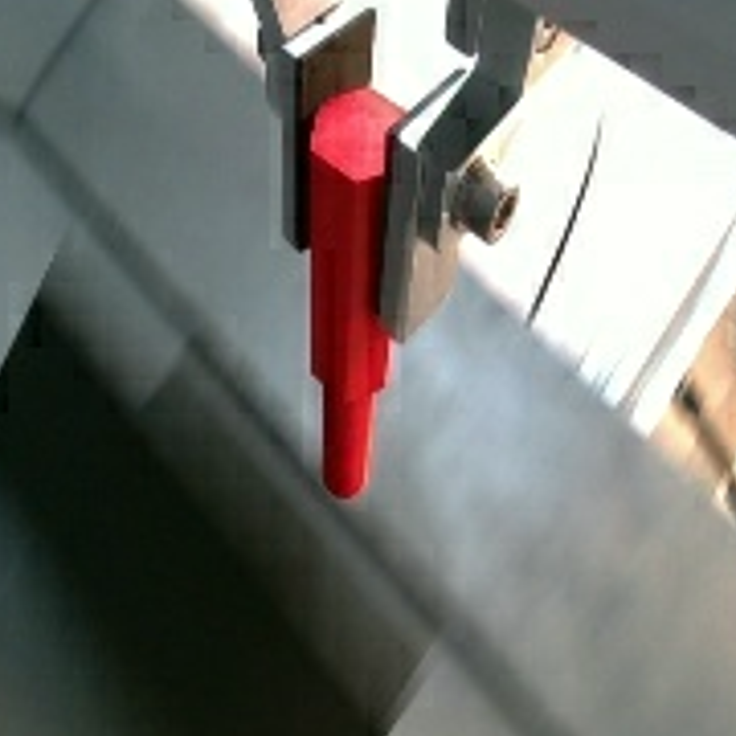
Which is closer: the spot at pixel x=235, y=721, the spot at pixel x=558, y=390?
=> The spot at pixel x=235, y=721 is closer.
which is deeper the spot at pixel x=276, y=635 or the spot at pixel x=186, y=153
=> Probably the spot at pixel x=186, y=153.
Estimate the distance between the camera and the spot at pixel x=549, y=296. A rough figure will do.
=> Approximately 0.55 m.
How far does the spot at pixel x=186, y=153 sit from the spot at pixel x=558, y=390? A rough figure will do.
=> It's about 0.30 m.
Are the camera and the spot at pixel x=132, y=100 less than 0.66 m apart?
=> Yep.
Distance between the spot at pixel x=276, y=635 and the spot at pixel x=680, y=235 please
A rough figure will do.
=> They're about 0.49 m apart.
